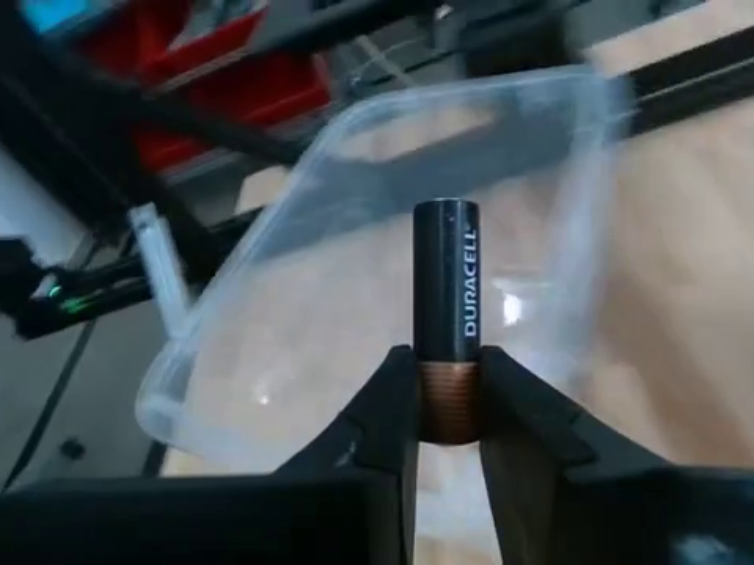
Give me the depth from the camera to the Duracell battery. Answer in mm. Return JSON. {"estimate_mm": 104}
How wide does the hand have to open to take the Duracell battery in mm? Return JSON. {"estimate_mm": 13}
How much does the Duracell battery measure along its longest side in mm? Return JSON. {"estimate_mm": 48}
